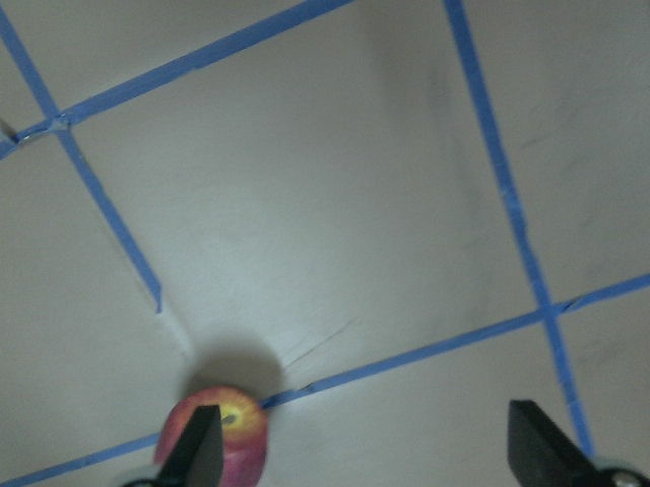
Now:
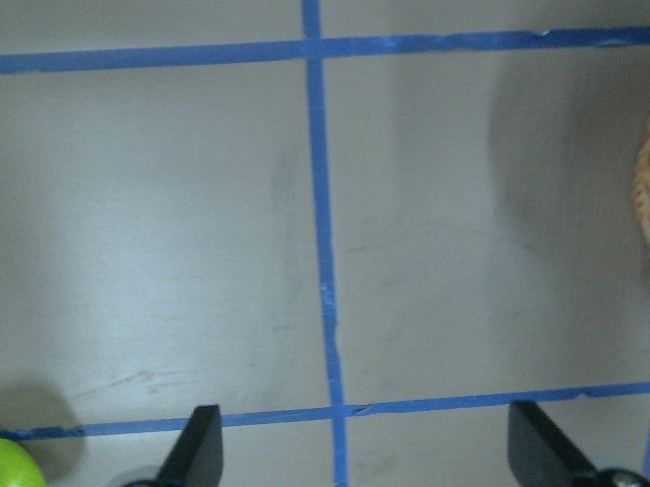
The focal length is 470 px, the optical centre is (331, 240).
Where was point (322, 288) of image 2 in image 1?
[503, 193]
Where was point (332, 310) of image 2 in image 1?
[518, 212]
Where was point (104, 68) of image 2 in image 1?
[249, 46]
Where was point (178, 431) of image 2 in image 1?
[395, 368]
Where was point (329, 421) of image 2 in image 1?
[540, 324]
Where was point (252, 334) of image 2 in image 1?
[444, 258]
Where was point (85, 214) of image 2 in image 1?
[267, 189]
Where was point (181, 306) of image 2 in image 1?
[372, 250]
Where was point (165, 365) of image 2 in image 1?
[370, 309]
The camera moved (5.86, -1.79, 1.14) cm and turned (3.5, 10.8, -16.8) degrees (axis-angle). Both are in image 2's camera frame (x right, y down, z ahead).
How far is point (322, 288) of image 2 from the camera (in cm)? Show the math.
In image 1: (503, 193)
Lens distortion: small
Corrected for the turn = (503, 193) rotated by (-3.5, -10.8, 16.8) degrees = (411, 260)
Parallax in x = 411 - 322 = 89 px
Pixels from centre = 411 - 331 = 80 px
Depth = (focal length * move right - pixels from centre * move ahead) / parallax = (470 * 5.86 - 80 * 1.14) / 89 = (2754.2 - 91.2) / 89 = 2663 / 89 = 29.9 cm
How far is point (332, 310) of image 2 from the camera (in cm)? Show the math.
In image 1: (518, 212)
Lens distortion: small
Corrected for the turn = (518, 212) rotated by (-3.5, -10.8, 16.8) degrees = (419, 281)
Parallax in x = 419 - 332 = 87 px
Pixels from centre = 419 - 331 = 88 px
Depth = (focal length * move right - pixels from centre * move ahead) / parallax = (470 * 5.86 - 88 * 1.14) / 87 = (2754.2 - 100.32) / 87 = 2653.88 / 87 = 30.5 cm
